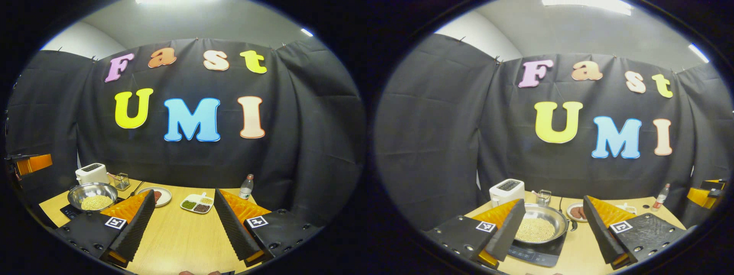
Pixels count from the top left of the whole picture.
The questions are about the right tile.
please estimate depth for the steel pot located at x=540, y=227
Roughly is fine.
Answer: 41 cm
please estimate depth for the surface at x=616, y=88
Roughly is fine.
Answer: 72 cm
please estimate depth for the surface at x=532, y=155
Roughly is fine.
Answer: 90 cm
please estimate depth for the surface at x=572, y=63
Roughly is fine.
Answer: 79 cm
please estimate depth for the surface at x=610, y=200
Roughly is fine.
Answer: 71 cm
